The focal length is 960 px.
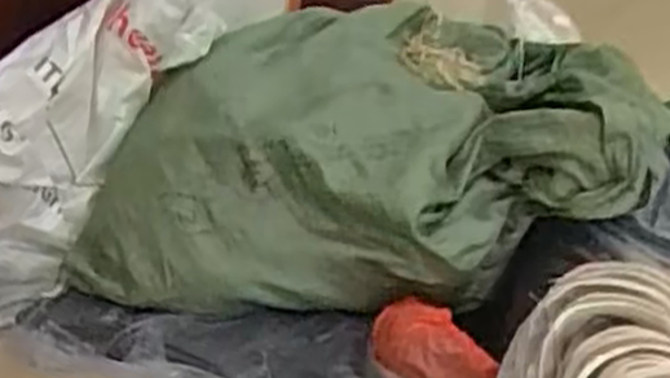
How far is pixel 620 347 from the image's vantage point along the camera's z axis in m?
0.846

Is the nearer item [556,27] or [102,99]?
[102,99]

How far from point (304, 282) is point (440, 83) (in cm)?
39.7

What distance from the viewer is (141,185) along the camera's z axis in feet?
4.193

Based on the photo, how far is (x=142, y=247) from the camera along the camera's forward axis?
4.113ft

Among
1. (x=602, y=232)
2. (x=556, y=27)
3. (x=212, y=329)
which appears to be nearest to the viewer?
(x=212, y=329)

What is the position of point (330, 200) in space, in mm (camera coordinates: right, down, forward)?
(-6, 14, 1184)

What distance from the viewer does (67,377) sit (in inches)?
46.33

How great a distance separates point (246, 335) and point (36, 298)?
1.052ft

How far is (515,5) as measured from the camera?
5.608 feet

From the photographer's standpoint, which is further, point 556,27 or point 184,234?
point 556,27

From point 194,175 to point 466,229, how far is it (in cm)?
35.5

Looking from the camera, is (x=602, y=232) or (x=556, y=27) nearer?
(x=602, y=232)

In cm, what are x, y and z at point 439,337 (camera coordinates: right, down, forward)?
(11.6, 16.6, 108.6)

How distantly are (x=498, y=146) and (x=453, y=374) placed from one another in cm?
35.3

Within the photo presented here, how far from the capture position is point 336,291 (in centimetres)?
120.2

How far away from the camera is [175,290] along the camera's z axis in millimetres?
1210

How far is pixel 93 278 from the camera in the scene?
1.256m

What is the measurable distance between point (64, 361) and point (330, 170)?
1.366ft

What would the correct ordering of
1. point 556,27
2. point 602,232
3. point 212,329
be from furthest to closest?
point 556,27
point 602,232
point 212,329

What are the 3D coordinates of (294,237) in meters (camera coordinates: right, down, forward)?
(-0.051, 0.061, 1.200)

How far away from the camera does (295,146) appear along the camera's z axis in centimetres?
123.1

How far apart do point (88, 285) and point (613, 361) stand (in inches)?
27.52
